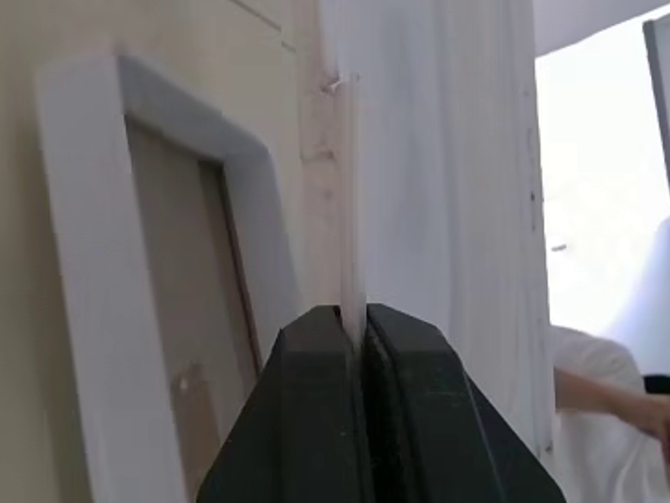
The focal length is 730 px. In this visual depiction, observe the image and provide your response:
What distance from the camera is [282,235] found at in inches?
10.02

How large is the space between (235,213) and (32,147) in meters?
0.09

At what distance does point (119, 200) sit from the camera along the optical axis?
0.528 ft

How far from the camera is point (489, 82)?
20.5 cm

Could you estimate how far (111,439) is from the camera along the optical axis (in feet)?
0.49

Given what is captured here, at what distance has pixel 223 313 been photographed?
22.6 cm

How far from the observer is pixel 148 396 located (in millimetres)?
152

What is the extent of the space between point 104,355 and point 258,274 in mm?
98

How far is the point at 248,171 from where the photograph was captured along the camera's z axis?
0.25 metres

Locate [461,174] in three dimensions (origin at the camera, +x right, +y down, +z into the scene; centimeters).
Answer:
(3.1, -1.9, 18.3)

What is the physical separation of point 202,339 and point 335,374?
14.2 cm

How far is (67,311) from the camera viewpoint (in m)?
0.16

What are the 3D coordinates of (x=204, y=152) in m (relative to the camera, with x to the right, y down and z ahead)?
(-0.043, -0.033, 0.240)

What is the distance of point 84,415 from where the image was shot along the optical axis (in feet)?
0.50

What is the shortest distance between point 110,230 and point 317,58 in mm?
84

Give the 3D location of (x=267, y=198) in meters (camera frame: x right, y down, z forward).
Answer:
(-0.024, -0.018, 0.255)
